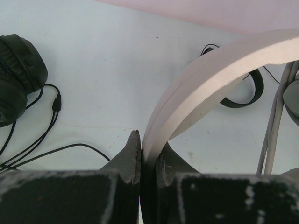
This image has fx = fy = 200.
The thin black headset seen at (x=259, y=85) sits 0.516 m from the camera.
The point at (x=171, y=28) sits 0.590 m from the camera.
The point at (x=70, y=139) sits 0.359 m from the camera.
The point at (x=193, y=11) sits 0.603 m from the camera.
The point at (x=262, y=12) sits 0.602 m from the camera.
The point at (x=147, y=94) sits 0.447 m from the camera.
